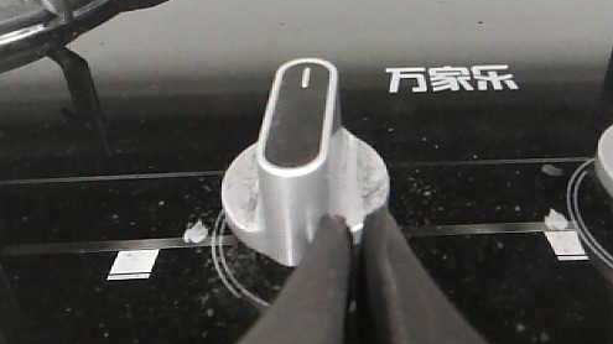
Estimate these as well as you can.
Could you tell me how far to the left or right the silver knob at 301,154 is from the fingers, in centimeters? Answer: left by 1.1
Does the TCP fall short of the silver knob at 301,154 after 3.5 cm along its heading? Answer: no
